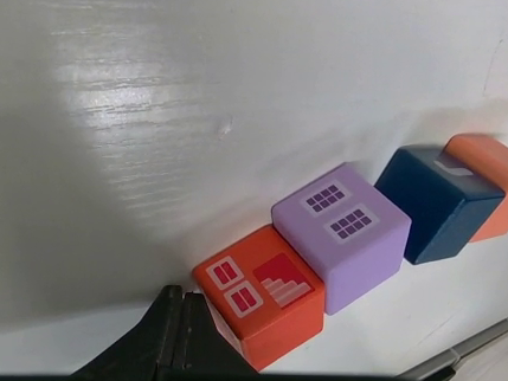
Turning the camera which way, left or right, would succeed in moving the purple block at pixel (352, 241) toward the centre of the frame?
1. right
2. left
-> 1.
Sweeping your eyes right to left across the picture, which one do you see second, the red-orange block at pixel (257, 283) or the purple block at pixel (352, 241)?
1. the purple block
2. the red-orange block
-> 2.
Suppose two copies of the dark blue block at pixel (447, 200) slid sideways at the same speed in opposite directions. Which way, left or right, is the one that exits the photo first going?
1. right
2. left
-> 1.
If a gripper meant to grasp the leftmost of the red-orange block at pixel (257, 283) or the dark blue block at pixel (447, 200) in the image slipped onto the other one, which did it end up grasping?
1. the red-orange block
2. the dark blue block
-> 2.
